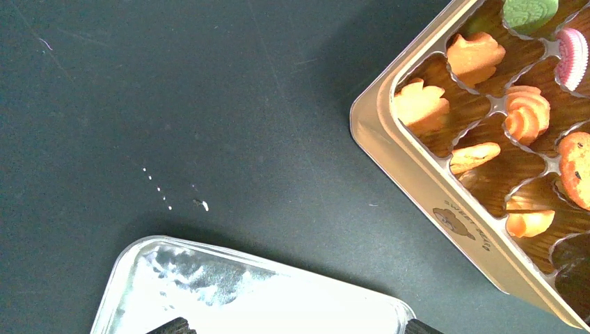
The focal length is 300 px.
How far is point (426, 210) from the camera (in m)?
0.197
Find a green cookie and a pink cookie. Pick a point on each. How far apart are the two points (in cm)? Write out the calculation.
Green cookie: pixel (527, 13), depth ≈ 16.7 cm
Pink cookie: pixel (572, 65), depth ≈ 16.6 cm
Offset across the image ≈ 3.8 cm
Depth offset = 16.7 − 16.6 = 0.1 cm
Total distance = √(offset across the image² + depth offset²) = √(3.8² + 0.1²) = 3.8 cm
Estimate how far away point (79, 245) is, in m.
0.169
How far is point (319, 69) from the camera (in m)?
0.191
